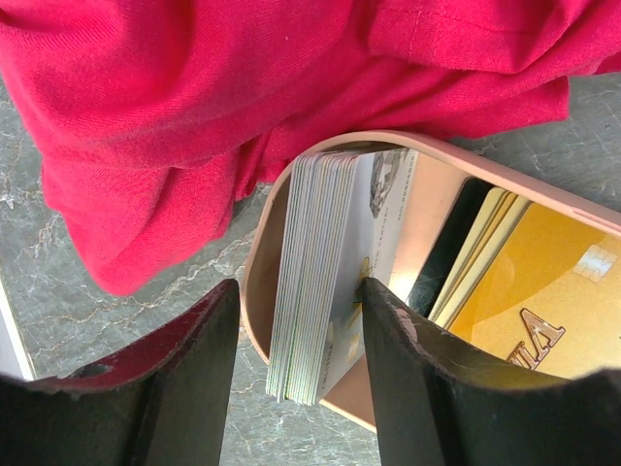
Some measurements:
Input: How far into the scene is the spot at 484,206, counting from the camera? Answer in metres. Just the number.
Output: 0.145
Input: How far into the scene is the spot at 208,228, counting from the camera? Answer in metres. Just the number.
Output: 0.164
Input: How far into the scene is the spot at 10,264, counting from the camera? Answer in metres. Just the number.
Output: 0.260
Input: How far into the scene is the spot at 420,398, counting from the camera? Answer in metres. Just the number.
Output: 0.073
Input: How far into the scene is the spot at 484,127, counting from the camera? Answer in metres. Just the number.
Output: 0.136
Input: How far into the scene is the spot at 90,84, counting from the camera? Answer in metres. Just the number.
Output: 0.087
